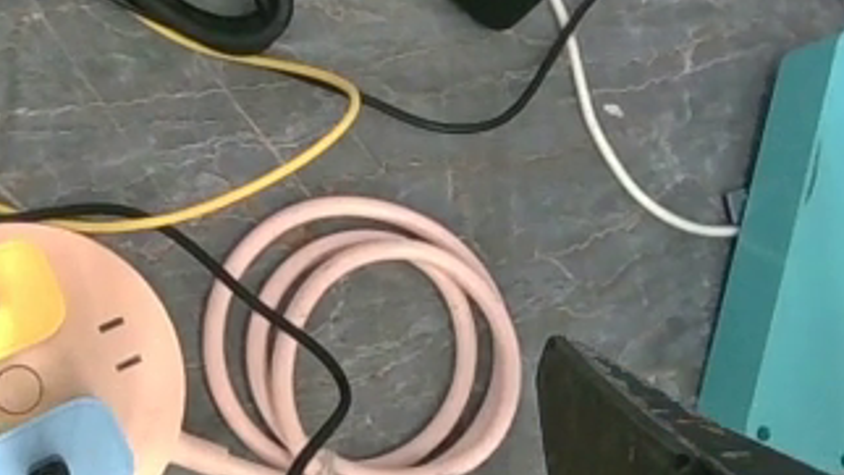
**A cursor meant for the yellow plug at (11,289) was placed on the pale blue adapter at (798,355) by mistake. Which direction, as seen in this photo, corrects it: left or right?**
left

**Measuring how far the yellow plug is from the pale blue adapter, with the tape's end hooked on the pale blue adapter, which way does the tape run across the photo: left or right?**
left

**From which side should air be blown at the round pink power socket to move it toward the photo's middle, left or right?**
left

